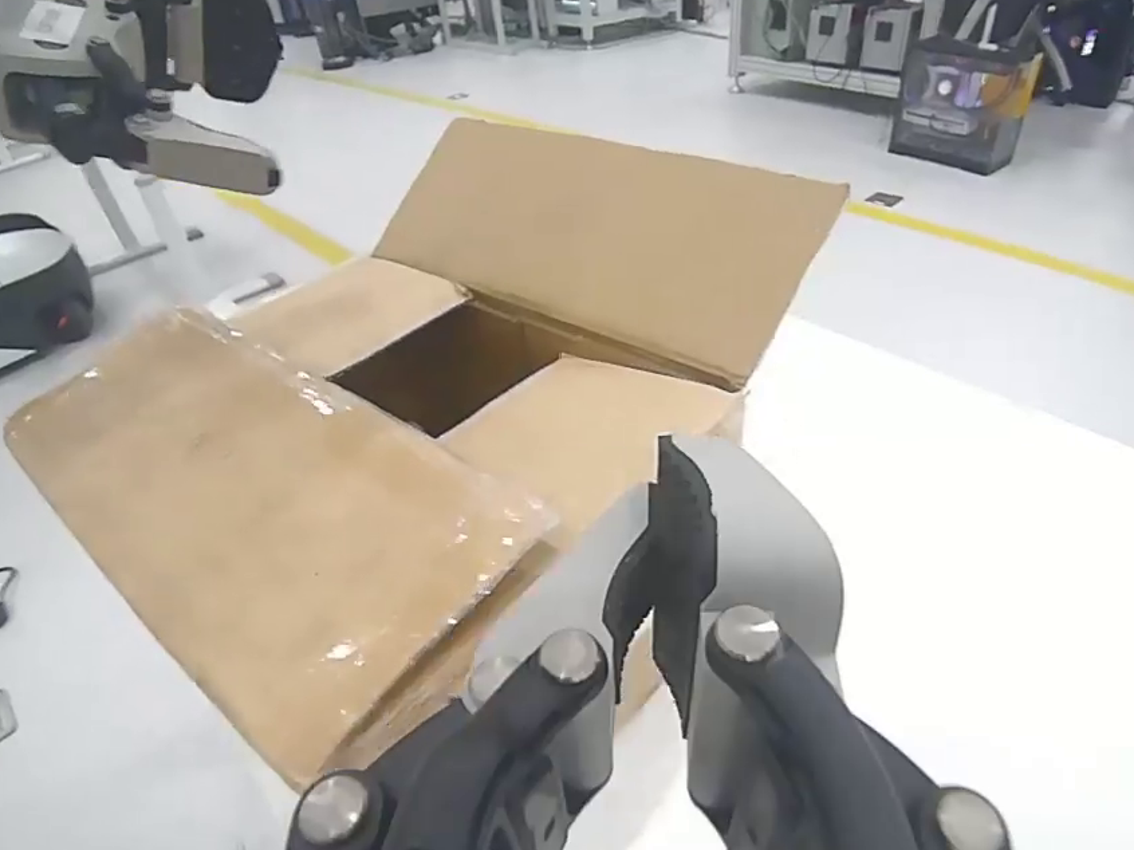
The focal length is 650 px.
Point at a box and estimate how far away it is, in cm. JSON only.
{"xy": [322, 488], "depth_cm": 25.8}
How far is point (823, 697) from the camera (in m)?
0.08
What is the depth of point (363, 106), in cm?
357.6
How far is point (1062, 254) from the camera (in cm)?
206.9
